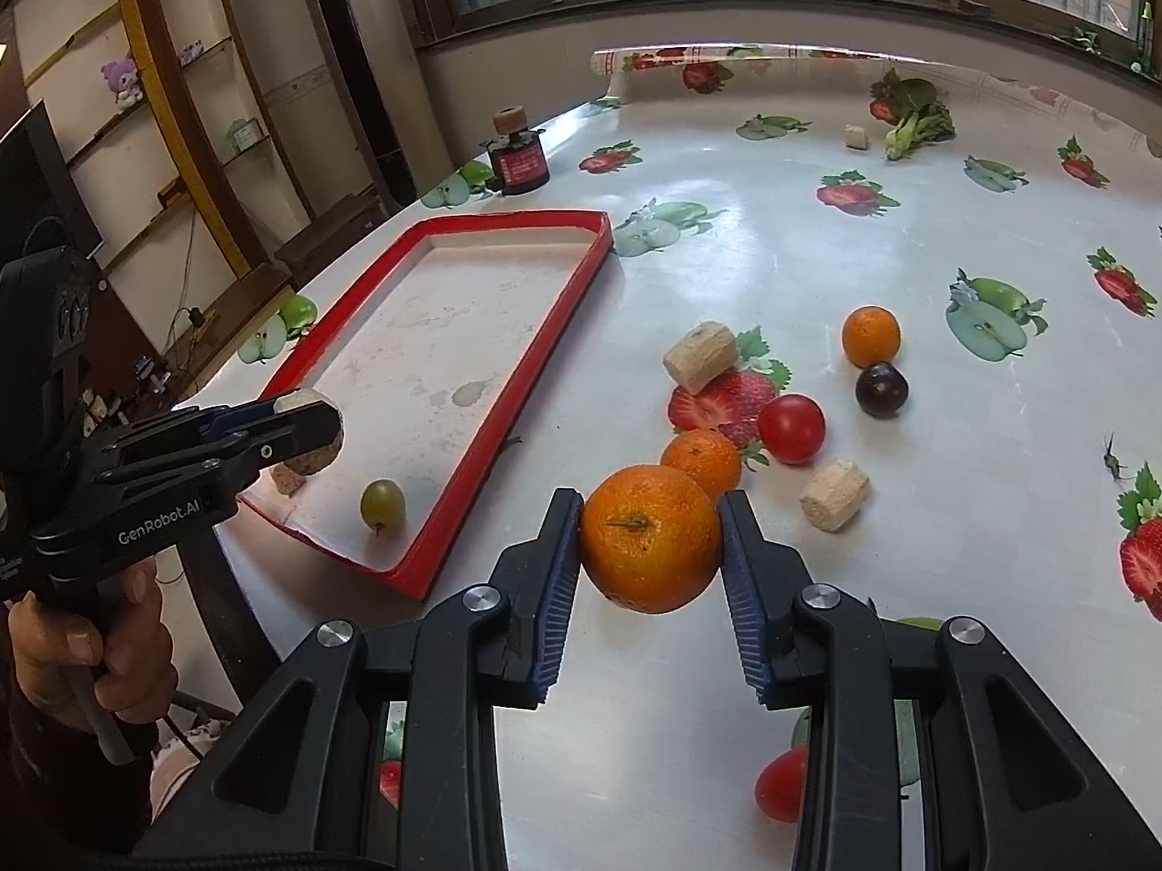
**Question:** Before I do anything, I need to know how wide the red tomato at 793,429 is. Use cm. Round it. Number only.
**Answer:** 3

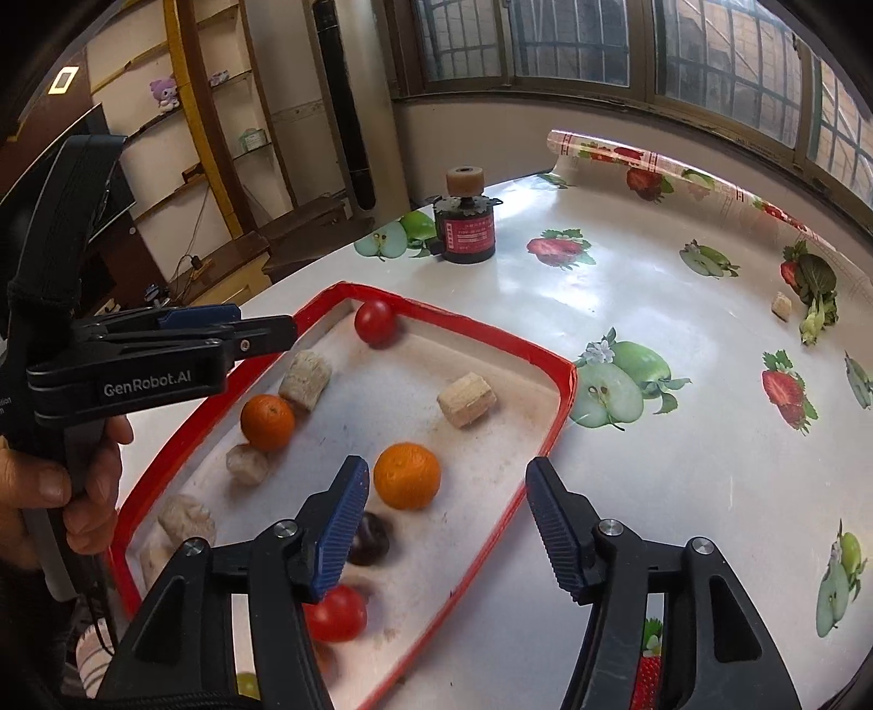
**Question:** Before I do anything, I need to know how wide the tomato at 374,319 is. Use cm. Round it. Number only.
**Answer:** 3

